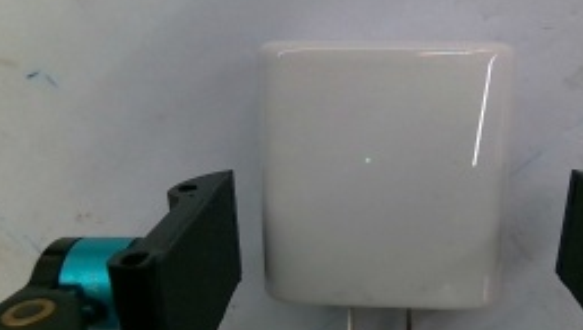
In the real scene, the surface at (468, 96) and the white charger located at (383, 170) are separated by 2.1 centimeters, point to point.
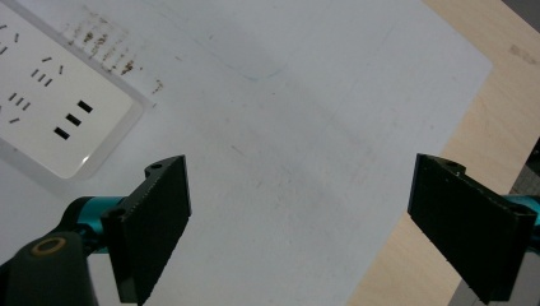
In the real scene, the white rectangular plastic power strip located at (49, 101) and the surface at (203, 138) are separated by 12.7 centimeters, point to point.
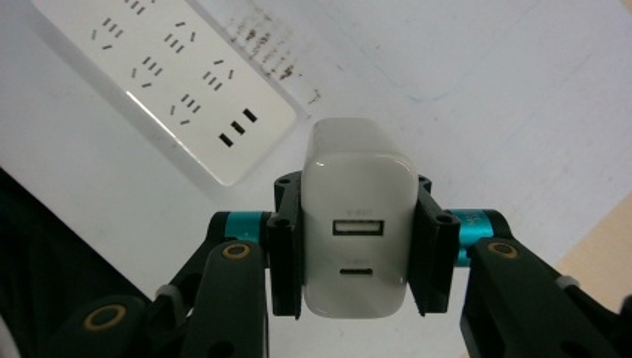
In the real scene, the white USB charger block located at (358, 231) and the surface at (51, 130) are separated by 32.1 centimeters, point to point.
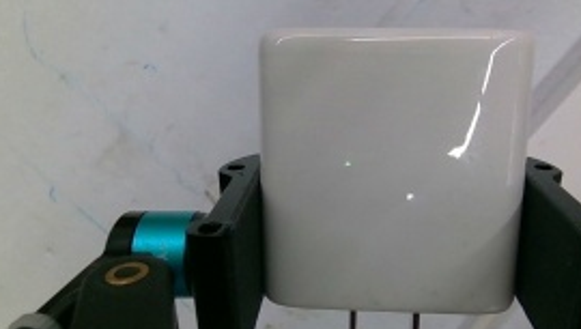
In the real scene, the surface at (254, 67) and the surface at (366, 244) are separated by 17.9 centimeters, point to point.
